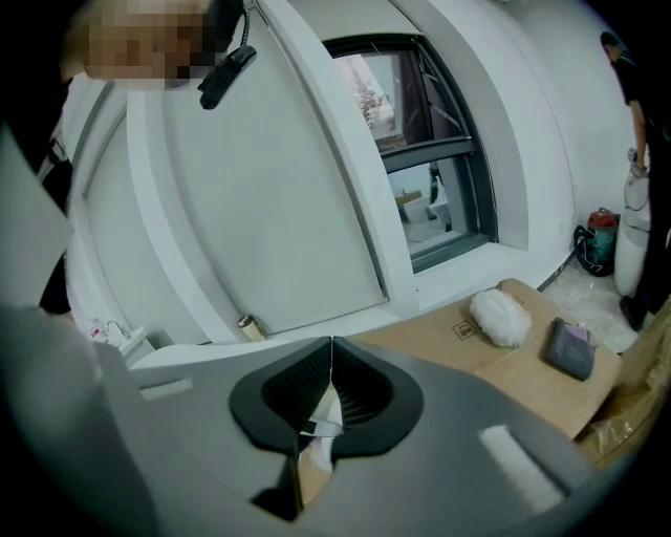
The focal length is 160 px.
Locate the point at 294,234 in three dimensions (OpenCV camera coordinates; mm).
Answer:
(-176, -130, 685)

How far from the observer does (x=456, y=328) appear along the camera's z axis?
35.6 centimetres

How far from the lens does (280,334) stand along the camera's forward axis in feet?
2.75

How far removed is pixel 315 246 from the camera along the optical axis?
0.70 metres

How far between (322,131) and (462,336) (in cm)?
87.2

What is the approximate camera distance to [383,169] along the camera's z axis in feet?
1.46

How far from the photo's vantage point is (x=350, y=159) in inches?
17.71

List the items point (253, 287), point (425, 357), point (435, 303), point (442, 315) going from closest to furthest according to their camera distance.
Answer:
1. point (425, 357)
2. point (442, 315)
3. point (435, 303)
4. point (253, 287)

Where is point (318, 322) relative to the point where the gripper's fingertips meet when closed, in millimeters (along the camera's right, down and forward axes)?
(-78, 268, 724)

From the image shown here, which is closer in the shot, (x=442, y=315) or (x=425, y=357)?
(x=425, y=357)

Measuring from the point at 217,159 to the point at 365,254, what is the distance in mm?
838

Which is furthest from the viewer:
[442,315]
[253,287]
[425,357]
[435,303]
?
[253,287]

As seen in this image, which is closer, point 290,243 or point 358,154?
point 358,154

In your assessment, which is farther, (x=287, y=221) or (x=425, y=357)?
(x=287, y=221)

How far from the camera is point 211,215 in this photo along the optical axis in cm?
64.4

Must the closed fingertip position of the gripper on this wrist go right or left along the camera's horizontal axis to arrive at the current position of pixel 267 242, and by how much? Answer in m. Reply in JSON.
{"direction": "left", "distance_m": 0.296}

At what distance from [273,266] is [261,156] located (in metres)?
0.50

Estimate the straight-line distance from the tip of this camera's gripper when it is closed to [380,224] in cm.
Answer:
46.5

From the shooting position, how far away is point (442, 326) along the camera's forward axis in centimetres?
38.5

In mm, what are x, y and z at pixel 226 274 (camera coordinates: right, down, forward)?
(-558, 55, 737)

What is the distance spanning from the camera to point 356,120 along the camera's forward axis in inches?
15.50

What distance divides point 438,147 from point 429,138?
46.3cm

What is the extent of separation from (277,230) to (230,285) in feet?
1.35

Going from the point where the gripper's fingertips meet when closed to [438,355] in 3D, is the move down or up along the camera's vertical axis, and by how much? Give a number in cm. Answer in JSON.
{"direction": "down", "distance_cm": 17.5}

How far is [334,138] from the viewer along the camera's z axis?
19.57 inches

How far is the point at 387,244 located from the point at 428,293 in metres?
0.38

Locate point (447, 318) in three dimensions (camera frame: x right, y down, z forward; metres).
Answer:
(0.339, 0.164, 0.401)
